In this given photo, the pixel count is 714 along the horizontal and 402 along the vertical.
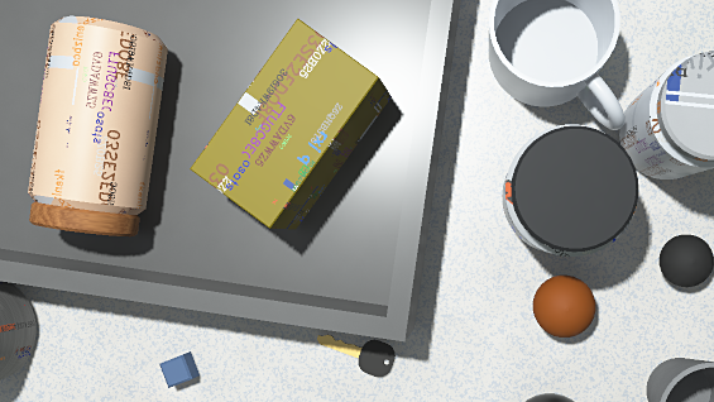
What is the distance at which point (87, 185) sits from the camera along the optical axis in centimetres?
55.4

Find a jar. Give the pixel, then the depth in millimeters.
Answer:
(96,127), 555 millimeters

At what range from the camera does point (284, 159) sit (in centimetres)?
53.2

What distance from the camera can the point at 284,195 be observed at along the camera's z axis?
20.93 inches

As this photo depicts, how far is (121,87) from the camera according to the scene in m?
0.561

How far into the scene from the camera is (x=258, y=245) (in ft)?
2.001

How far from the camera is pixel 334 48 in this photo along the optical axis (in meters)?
0.531

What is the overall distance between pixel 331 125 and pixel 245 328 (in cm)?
17.5

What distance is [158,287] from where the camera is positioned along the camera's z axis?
54.4 centimetres

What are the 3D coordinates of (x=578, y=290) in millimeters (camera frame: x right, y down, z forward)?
(147, 59, 541)

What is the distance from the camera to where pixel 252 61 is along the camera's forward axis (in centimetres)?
61.6

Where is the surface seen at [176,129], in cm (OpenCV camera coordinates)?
(-13.0, -5.1, 62.2)
